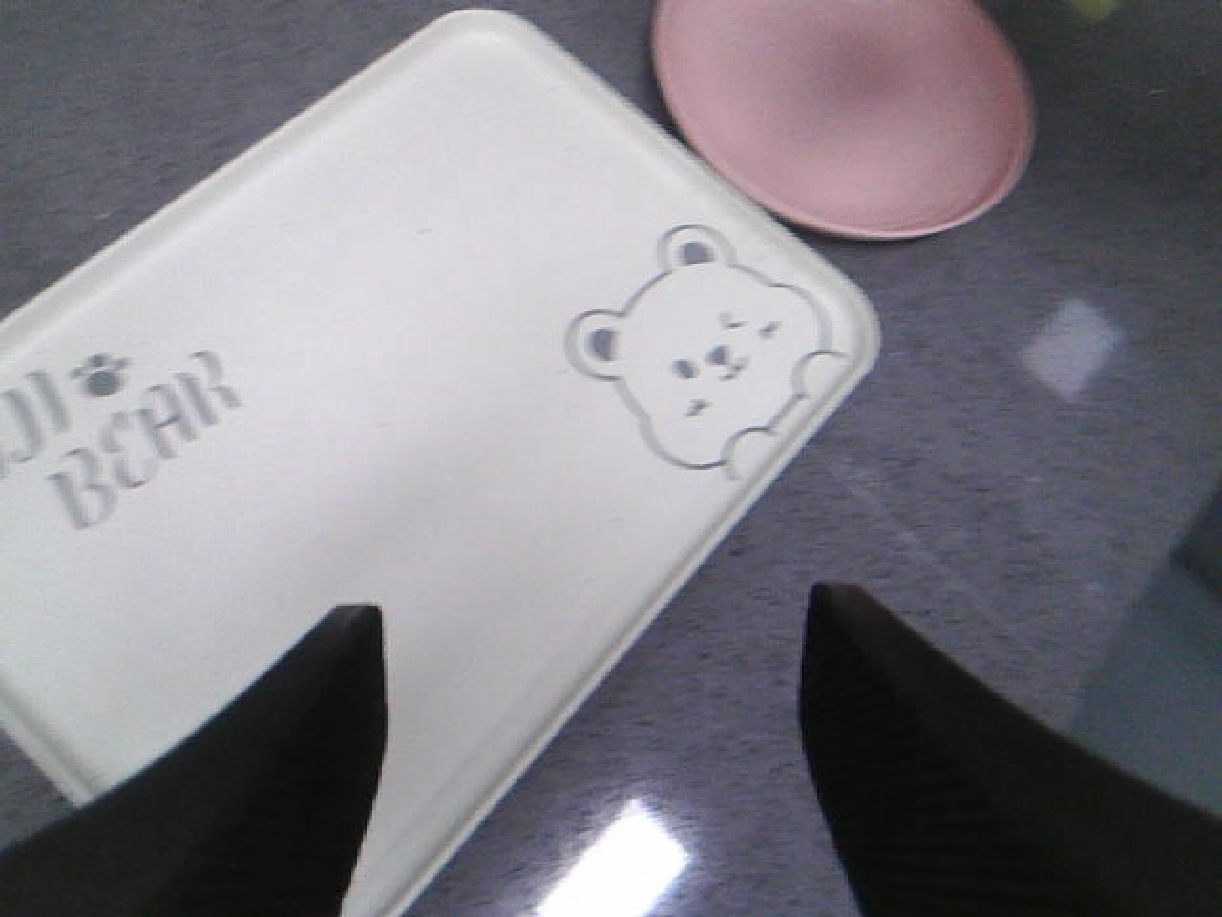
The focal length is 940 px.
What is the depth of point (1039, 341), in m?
0.468
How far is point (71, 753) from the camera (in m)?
0.331
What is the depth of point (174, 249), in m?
0.413
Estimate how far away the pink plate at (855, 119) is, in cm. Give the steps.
Actual size ≈ 18.8 cm
Edges: (676, 119), (1032, 119)
Apparent size = 1032 - 676 = 356 px
Depth = focal length * actual size / apparent size = 940 * 18.8 / 356 = 49.6 cm
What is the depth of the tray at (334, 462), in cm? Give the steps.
Actual size ≈ 37.0 cm
Edges: (58, 783), (635, 113)
Apparent size = sqrt((635 - 58)^2 + (783 - 113)^2) = 884 px
Depth = focal length * actual size / apparent size = 940 * 37.0 / 884 = 39.3 cm
